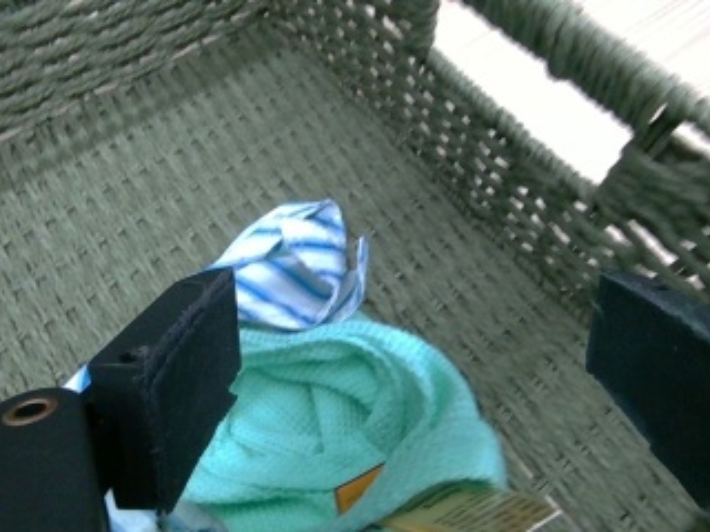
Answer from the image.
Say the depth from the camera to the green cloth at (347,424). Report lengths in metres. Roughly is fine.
0.18 m
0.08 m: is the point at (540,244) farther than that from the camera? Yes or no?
Yes
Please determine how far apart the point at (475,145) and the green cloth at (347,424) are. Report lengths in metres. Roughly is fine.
0.12 m
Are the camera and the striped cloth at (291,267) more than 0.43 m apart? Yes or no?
No
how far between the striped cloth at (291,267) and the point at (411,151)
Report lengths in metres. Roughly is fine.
0.10 m
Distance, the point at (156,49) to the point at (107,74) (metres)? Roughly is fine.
0.03 m
